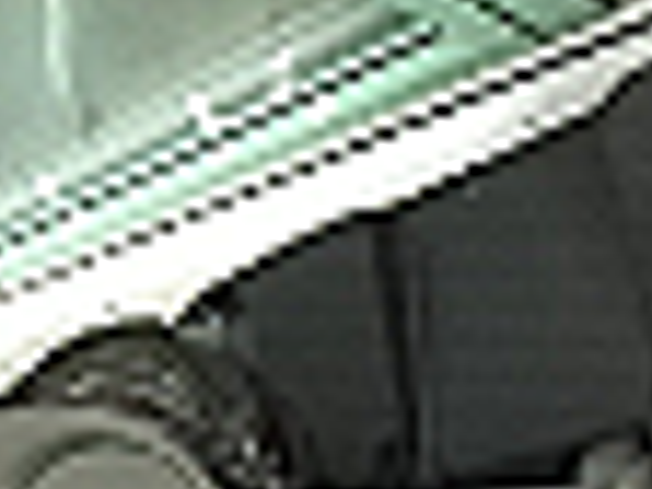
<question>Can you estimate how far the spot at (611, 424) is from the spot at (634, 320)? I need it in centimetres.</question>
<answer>6.7 centimetres.</answer>
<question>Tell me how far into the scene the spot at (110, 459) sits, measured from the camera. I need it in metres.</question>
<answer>0.305 metres.</answer>
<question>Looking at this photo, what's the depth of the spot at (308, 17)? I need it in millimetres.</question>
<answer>1019 millimetres.</answer>
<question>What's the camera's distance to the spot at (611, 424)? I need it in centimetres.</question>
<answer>67.2 centimetres.</answer>
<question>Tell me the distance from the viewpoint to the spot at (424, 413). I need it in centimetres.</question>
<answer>77.0 centimetres.</answer>
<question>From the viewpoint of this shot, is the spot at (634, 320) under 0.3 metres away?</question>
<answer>No.</answer>
